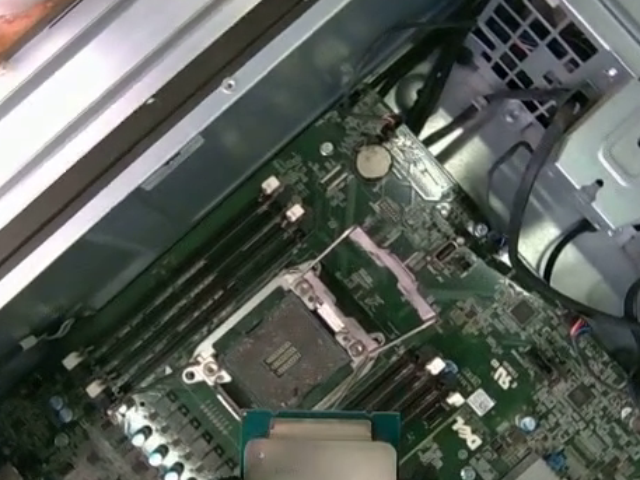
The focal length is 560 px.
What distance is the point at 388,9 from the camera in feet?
0.805

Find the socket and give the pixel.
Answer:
[283,353]

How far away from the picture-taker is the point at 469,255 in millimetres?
328

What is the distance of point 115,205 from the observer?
0.563 ft

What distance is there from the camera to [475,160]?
34.8cm

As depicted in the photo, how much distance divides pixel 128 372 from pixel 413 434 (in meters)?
0.168

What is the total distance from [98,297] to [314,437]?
0.649ft

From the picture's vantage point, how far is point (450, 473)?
12.40 inches

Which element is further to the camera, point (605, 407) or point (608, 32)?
point (605, 407)

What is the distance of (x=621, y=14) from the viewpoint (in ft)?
0.851

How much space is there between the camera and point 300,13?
0.586 feet

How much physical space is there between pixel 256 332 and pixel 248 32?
0.182 meters

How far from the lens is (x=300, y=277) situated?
0.315 metres

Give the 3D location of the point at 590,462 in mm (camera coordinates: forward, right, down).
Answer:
(319, 156, 129)

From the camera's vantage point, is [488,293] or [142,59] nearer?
[488,293]

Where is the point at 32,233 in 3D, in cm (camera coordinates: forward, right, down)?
(16.8, -8.9, -0.2)

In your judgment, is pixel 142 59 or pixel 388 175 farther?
pixel 142 59

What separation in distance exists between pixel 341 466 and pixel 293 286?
0.171m
